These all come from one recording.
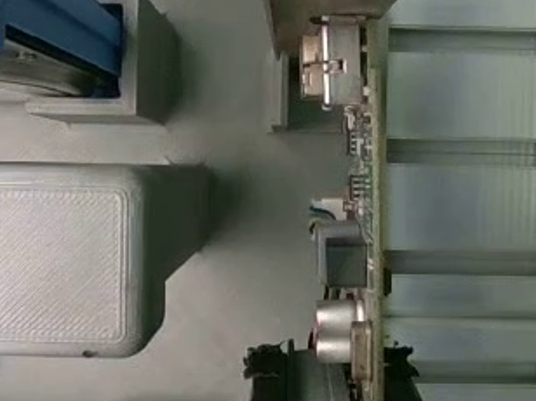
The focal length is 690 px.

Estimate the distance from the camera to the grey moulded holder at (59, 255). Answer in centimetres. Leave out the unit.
10.0
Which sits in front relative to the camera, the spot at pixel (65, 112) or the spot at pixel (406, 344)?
spot at pixel (65, 112)
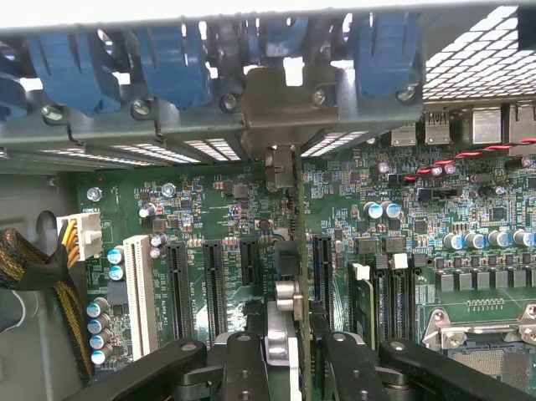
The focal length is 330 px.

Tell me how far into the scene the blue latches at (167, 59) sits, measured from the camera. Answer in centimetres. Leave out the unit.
6.2
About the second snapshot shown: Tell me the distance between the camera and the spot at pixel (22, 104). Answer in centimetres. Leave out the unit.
7.0
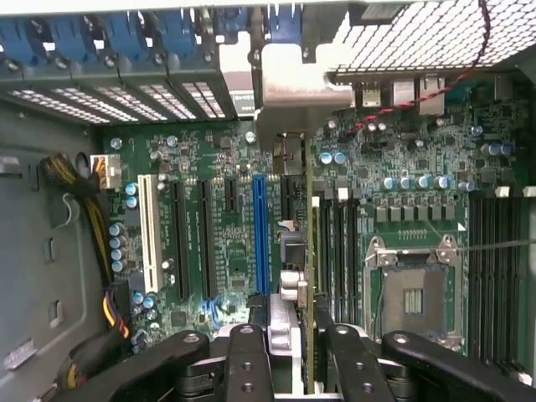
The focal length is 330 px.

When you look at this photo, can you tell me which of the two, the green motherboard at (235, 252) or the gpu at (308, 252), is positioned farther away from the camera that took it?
green motherboard
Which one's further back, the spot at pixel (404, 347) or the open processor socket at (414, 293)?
open processor socket at (414, 293)
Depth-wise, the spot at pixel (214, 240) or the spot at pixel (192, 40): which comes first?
spot at pixel (192, 40)
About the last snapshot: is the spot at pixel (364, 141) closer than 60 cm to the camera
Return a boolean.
True
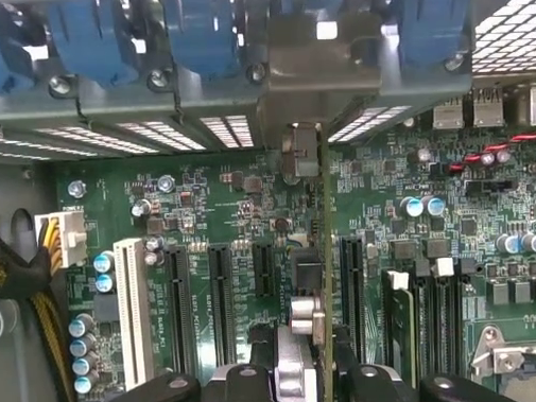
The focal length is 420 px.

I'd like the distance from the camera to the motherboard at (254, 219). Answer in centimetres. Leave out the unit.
19.5
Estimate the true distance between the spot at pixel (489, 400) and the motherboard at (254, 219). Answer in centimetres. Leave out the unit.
12.4
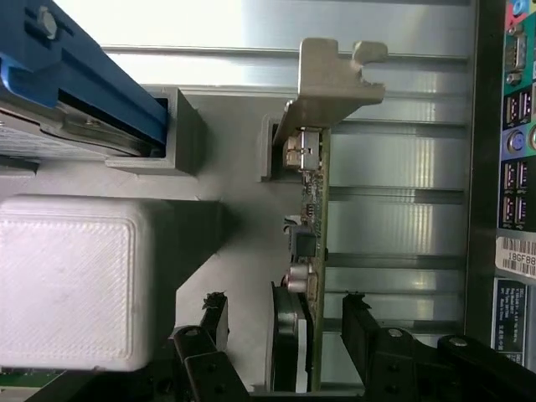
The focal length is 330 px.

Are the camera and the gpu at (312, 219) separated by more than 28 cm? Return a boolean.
False
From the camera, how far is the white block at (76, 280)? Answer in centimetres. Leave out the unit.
5.1
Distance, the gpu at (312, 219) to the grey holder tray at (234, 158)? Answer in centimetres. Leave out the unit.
8.0
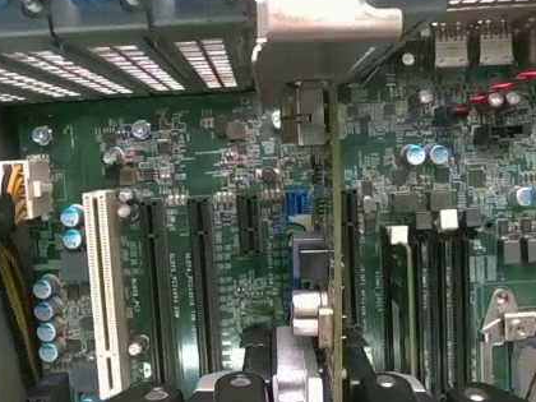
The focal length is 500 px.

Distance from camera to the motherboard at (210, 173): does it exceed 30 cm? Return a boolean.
False
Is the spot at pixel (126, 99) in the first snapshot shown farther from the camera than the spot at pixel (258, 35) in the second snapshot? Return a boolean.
True
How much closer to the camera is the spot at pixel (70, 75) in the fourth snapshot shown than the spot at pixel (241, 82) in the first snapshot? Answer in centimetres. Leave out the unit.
15.1
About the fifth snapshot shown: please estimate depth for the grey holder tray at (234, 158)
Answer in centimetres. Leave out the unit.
19.1
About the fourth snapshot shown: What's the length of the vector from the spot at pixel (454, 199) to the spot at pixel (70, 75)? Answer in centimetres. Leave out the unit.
17.0
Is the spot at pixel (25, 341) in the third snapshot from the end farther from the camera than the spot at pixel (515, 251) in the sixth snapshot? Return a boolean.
False
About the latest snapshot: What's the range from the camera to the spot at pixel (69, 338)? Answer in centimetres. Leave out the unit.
21.7
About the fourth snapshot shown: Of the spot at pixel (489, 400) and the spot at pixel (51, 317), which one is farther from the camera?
spot at pixel (51, 317)
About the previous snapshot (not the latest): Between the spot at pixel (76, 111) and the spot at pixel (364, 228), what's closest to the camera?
spot at pixel (76, 111)
